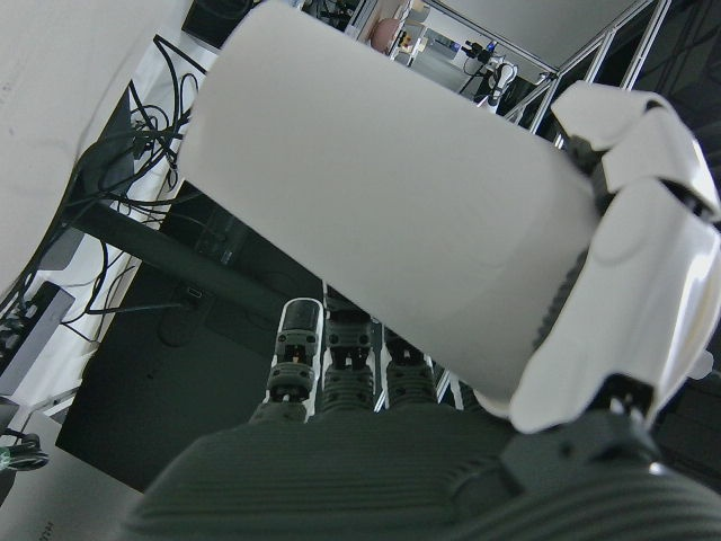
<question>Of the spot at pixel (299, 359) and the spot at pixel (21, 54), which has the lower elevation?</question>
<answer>the spot at pixel (21, 54)</answer>
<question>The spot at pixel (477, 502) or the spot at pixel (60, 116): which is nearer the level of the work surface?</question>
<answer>the spot at pixel (60, 116)</answer>
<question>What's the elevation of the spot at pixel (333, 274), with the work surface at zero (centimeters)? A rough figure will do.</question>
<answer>22 centimetres</answer>
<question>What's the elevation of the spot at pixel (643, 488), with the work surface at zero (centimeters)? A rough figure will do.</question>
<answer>26 centimetres</answer>
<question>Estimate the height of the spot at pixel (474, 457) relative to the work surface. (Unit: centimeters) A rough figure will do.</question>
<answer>25 centimetres</answer>
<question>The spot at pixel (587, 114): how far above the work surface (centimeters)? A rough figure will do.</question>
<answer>24 centimetres</answer>
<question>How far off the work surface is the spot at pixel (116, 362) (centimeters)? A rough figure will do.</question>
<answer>5 centimetres</answer>
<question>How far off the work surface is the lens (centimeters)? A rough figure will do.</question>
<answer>21 centimetres</answer>
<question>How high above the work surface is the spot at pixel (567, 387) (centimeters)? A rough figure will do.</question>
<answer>25 centimetres</answer>
